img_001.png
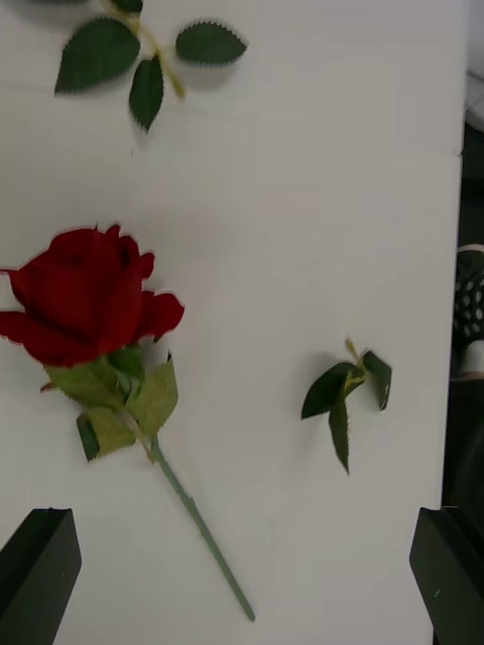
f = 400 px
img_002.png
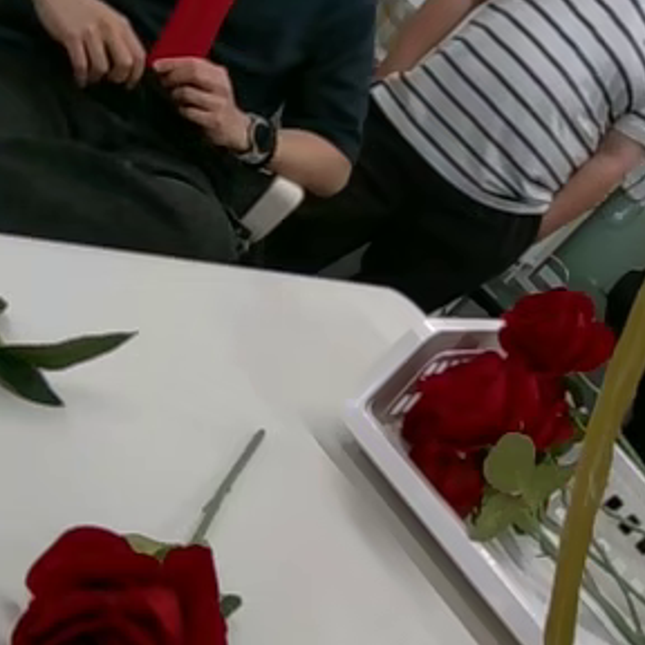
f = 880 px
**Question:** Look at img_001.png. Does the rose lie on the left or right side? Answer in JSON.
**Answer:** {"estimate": "left"}

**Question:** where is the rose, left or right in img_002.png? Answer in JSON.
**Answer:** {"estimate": "right"}

